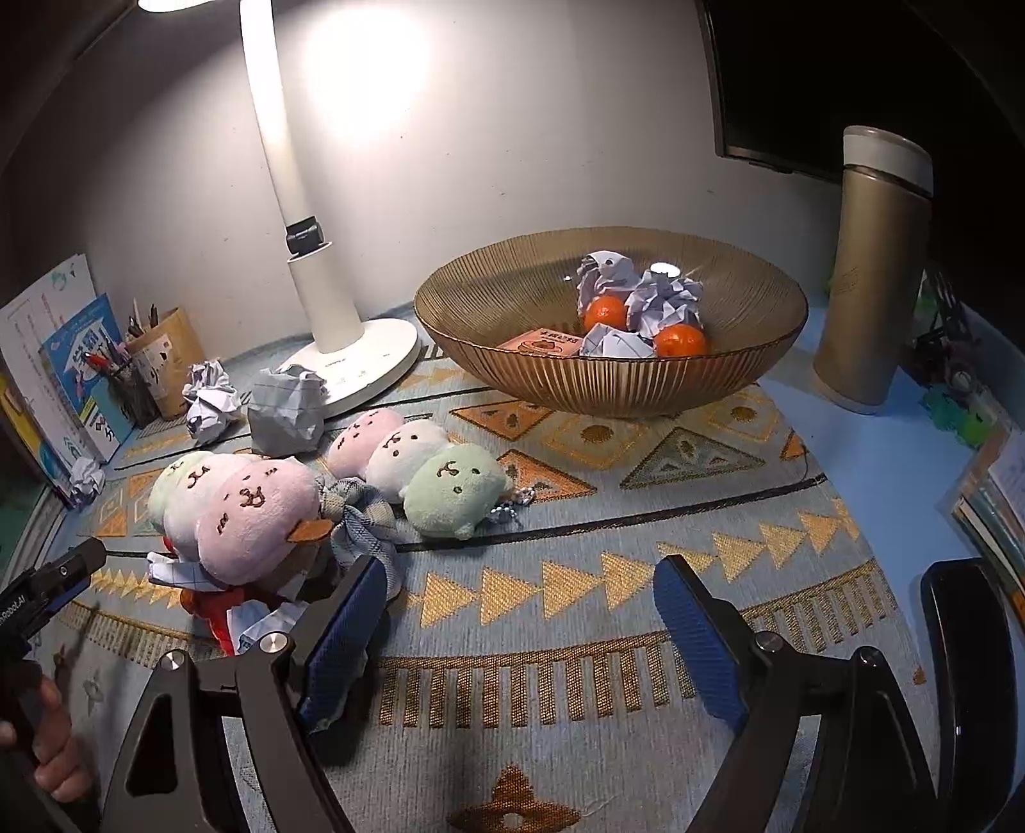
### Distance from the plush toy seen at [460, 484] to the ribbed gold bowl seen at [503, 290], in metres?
0.224

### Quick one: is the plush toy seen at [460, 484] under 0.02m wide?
no

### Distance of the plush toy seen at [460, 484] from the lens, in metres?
0.177

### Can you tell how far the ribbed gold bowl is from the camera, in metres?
0.332

